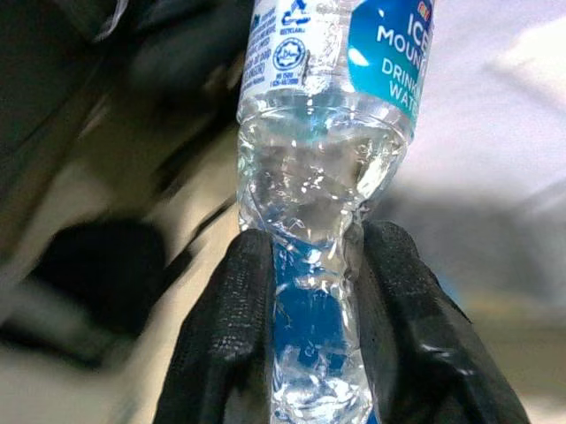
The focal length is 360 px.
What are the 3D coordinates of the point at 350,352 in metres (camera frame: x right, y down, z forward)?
(0.016, 0.036, 0.092)

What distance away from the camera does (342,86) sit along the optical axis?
0.090 m

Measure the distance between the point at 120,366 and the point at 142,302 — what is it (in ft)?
0.483

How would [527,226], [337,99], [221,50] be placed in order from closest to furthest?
[337,99], [527,226], [221,50]

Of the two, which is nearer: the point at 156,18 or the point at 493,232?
the point at 493,232

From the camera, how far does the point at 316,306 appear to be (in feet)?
0.302

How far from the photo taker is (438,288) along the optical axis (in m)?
0.065

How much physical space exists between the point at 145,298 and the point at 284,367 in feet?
2.868

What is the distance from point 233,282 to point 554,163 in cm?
41.3

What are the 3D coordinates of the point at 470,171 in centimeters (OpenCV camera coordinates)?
(19.6, -4.1, 38.0)

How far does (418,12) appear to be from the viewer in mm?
91

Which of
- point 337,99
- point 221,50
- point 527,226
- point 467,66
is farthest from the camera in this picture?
point 221,50

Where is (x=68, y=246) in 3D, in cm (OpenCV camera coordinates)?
(-54.3, 8.8, 89.2)

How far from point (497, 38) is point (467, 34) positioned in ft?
0.136

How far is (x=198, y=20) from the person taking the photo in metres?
0.859

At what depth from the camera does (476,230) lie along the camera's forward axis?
0.387 m

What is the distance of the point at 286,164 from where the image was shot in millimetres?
98

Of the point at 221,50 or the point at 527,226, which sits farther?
the point at 221,50

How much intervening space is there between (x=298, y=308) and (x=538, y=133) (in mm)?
410

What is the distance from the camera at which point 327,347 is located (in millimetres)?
93

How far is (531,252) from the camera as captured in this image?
38.4 centimetres

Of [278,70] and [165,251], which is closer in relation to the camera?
[278,70]

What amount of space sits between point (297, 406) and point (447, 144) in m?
0.377
